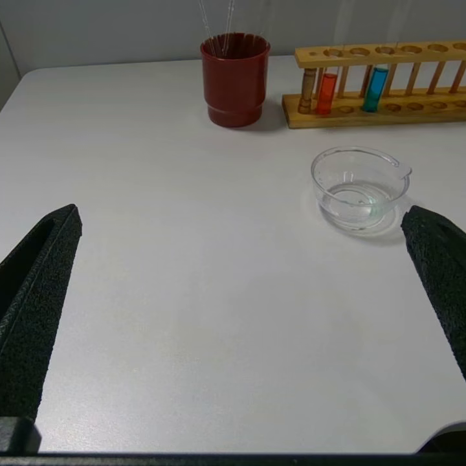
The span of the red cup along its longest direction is 11.3cm.
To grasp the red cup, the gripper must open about 7.4cm.
